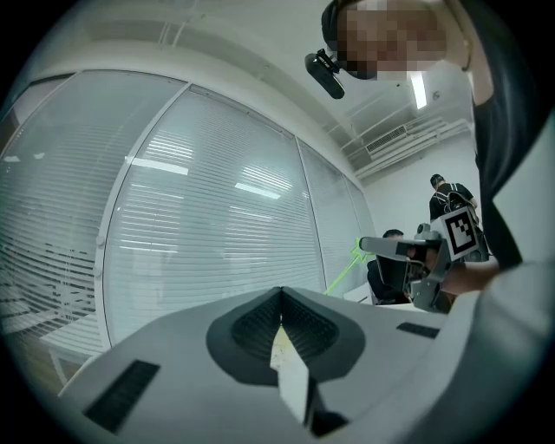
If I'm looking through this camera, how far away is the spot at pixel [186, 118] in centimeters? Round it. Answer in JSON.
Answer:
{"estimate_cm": 55}
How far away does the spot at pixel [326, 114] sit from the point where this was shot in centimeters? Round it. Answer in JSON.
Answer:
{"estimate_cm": 211}
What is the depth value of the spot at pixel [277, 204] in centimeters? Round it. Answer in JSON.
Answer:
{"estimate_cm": 80}
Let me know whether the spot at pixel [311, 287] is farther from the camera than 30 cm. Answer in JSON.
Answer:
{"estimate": true}
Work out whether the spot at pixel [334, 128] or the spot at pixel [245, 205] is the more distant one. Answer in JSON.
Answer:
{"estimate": "spot at pixel [334, 128]"}
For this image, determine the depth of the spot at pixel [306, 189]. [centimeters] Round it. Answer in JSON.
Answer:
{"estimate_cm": 107}
